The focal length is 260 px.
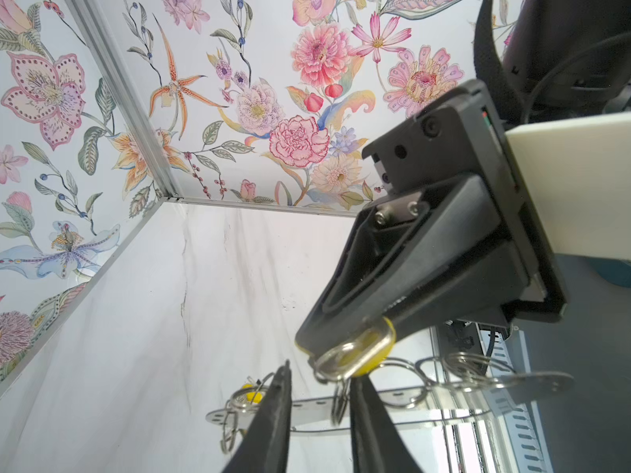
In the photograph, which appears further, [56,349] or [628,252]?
[56,349]

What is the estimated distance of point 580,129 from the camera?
7.9cm

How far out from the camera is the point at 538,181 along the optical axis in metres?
0.100

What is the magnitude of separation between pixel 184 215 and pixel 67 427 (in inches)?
17.90

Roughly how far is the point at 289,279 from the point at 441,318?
506mm

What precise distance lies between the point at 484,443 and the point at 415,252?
0.453 metres

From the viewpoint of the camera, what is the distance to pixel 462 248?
90 millimetres

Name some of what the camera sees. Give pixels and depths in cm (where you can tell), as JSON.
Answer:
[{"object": "keyring", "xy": [340, 401]}, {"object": "key", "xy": [359, 354], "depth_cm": 7.9}]

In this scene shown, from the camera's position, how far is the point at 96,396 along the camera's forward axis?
0.445 m

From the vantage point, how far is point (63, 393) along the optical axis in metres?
0.451

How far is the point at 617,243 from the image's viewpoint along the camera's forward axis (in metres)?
0.085

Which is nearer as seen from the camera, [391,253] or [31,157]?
[391,253]

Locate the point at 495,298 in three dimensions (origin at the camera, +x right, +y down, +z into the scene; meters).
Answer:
(0.065, 0.021, 0.095)

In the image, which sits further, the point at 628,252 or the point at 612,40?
the point at 612,40

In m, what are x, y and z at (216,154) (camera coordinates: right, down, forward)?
(-0.274, -0.215, 0.741)

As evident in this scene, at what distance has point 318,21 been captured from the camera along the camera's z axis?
19.66 inches

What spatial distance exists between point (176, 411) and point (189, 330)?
12.7 cm

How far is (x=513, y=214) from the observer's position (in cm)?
9.6
